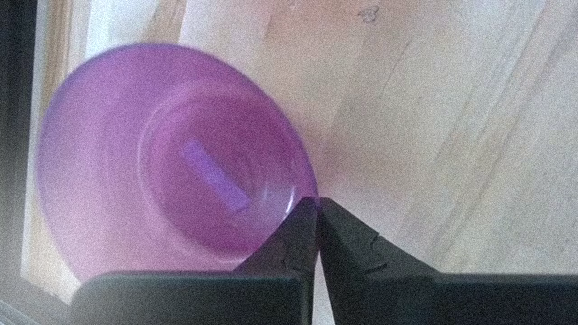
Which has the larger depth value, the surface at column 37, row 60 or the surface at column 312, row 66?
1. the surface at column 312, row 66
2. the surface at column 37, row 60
2
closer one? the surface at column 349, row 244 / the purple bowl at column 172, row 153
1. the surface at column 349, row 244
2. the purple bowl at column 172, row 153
1
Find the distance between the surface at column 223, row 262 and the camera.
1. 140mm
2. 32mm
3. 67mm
1
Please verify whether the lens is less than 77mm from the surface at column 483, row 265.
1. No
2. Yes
1
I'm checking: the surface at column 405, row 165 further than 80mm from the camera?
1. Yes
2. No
1
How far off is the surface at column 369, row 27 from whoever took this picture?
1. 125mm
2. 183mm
1
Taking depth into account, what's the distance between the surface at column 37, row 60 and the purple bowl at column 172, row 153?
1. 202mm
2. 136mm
2
